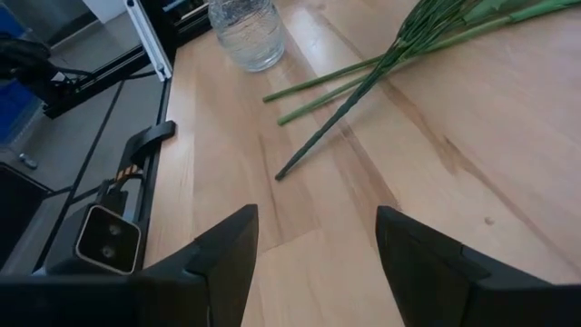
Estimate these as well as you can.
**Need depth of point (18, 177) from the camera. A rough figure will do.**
Close to 218 cm.

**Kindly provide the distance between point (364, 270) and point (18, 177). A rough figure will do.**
Just about 291 cm.

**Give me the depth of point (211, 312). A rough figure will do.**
Around 6 cm.

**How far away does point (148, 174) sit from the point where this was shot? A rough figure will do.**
Roughly 30 cm.

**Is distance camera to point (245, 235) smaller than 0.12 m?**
yes

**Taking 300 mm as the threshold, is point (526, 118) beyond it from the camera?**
no

